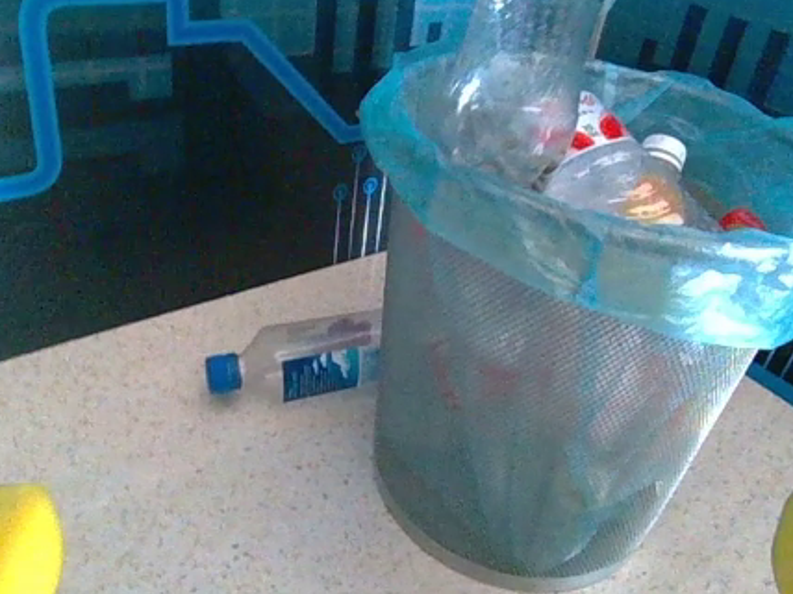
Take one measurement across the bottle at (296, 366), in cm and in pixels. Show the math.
Actual size: about 6.0 cm
Edge pixels: (290, 324), (301, 399)
Size in pixels = sqrt((301 - 290)^2 + (399 - 324)^2) = 76 px
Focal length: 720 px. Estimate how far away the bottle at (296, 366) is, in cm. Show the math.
Depth = focal length * actual size / size in pixels = 720 * 6.0 / 76 = 56.8 cm
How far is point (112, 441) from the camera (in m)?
0.528
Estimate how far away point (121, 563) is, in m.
0.448
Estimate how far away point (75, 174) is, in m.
0.547
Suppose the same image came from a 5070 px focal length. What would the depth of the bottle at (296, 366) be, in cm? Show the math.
Depth = focal length * actual size / size in pixels = 5070 * 6.0 / 76 = 400.3 cm
